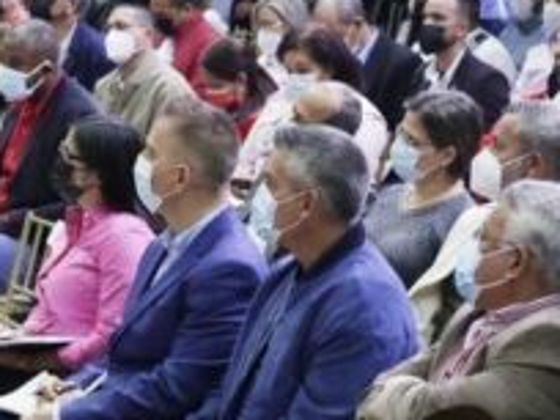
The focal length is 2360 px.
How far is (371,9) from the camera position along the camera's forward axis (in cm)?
1546

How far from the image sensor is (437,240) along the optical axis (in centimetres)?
633

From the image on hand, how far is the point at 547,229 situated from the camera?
4.55 m

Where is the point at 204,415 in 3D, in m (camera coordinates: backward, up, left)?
(-5.20, -0.45, 0.17)

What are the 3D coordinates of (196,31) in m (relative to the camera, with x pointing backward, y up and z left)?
(-10.81, 0.81, 0.38)

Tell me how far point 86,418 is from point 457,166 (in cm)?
136

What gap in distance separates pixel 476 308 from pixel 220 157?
3.36 ft

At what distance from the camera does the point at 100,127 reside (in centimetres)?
608

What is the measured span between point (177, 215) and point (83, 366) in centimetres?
55

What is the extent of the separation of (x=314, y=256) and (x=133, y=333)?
0.64 meters

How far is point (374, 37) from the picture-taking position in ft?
32.5

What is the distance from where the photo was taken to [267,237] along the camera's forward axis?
291 inches

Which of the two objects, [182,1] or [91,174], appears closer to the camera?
[91,174]

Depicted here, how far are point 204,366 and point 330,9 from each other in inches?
179

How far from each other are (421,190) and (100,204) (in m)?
0.88

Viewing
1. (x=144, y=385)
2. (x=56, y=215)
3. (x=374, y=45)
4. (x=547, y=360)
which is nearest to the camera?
(x=547, y=360)

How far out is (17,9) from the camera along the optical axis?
10561 millimetres

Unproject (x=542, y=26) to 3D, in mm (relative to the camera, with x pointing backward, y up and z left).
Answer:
(-12253, 934, -1323)

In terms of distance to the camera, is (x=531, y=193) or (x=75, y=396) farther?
(x=75, y=396)

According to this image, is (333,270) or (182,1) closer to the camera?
(333,270)

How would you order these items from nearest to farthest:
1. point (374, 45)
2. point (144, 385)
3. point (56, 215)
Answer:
1. point (144, 385)
2. point (56, 215)
3. point (374, 45)

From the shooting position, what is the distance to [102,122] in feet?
20.0

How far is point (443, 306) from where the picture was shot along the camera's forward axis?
5.80 meters
